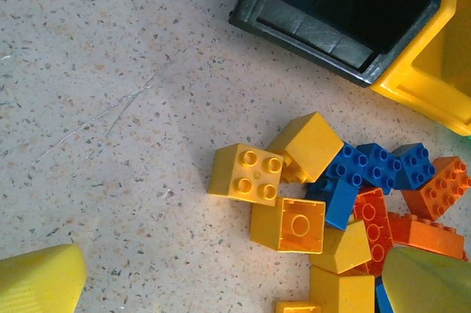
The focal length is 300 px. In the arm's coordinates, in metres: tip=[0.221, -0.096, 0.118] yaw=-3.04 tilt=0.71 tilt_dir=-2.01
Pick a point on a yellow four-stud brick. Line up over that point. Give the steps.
Yellow four-stud brick: pixel (246, 174)
Where the gripper would land: (164, 223)
Offset right in the picture ≈ 0.039 m
Offset up in the picture ≈ 0.030 m
Picture right, in the arm's axes = (cos(yaw), sin(yaw)) = (cos(-3.04), sin(-3.04)) = (-0.995, -0.101)
Picture up, in the arm's axes = (-sin(yaw), cos(yaw)) = (0.101, -0.995)
Move = offset right · picture right + offset up · picture up = 0.039 · (-0.995, -0.101) + 0.030 · (0.101, -0.995) = (-0.036, -0.034) m
New position = tip + move = (0.221, -0.096) + (-0.036, -0.034) = (0.185, -0.130) m
Length of the move = √((-0.036)² + (-0.034)²) = 0.050 m
Lined up before the move (within 0.02 m)? 0.050 ≥ 0.02, so no
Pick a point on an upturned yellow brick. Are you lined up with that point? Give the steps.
Upturned yellow brick: pixel (289, 225)
Where the gripper would land: (164, 223)
Offset right in the picture ≈ 0.066 m
Offset up in the picture ≈ 0.000 m
Picture right, in the arm's axes = (cos(yaw), sin(yaw)) = (cos(-3.04), sin(-3.04)) = (-0.995, -0.101)
Picture up, in the arm's axes = (-sin(yaw), cos(yaw)) = (0.101, -0.995)
Move = offset right · picture right + offset up · picture up = 0.066 · (-0.995, -0.101) + 0.000 · (0.101, -0.995) = (-0.066, -0.007) m
New position = tip + move = (0.221, -0.096) + (-0.066, -0.007) = (0.155, -0.103) m
Length of the move = √((-0.066)² + (-0.007)²) = 0.066 m
Lined up (within 0.02 m)? 0.066 ≥ 0.02, so no
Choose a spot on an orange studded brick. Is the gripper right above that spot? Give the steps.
Orange studded brick: pixel (438, 186)
Where the gripper would land: (164, 223)
Offset right in the picture ≈ 0.231 m
Offset up in the picture ≈ 0.024 m
Picture right, in the arm's axes = (cos(yaw), sin(yaw)) = (cos(-3.04), sin(-3.04)) = (-0.995, -0.101)
Picture up, in the arm's axes = (-sin(yaw), cos(yaw)) = (0.101, -0.995)
Move = offset right · picture right + offset up · picture up = 0.231 · (-0.995, -0.101) + 0.024 · (0.101, -0.995) = (-0.227, -0.047) m
New position = tip + move = (0.221, -0.096) + (-0.227, -0.047) = (-0.006, -0.143) m
Length of the move = √((-0.227)² + (-0.047)²) = 0.232 m
Lined up (within 0.02 m)? 0.232 ≥ 0.02, so no
